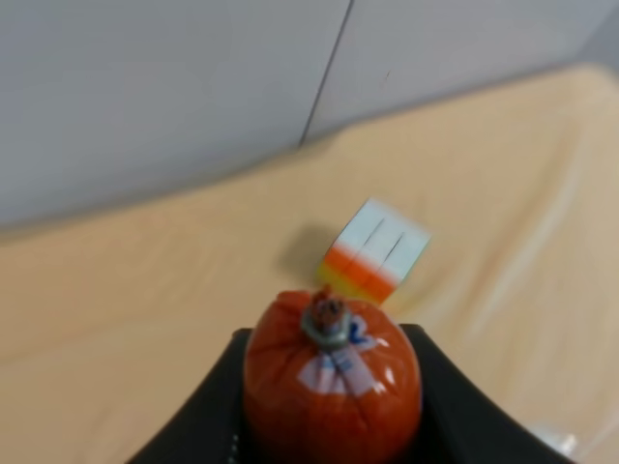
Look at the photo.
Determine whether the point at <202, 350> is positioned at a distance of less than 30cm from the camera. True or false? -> False.
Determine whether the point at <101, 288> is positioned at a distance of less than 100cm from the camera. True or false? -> True.
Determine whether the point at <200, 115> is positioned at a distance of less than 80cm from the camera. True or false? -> True.
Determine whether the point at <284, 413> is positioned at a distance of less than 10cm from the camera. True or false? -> True.
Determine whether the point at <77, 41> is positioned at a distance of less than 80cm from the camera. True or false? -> True.
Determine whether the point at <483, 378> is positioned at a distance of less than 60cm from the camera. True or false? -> True.
